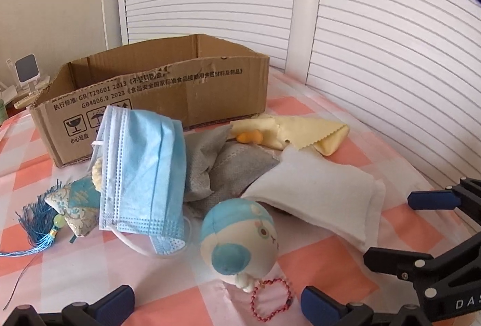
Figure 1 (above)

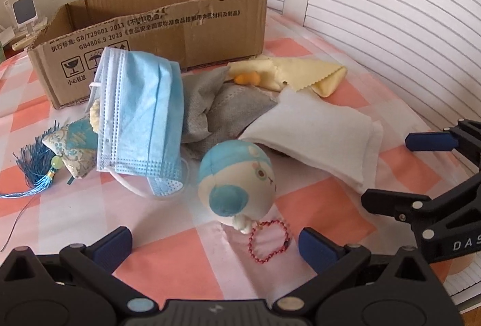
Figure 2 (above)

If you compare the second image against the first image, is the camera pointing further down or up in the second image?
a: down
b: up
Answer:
a
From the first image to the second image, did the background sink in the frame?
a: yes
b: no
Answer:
b
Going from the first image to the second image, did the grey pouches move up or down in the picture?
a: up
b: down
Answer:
a
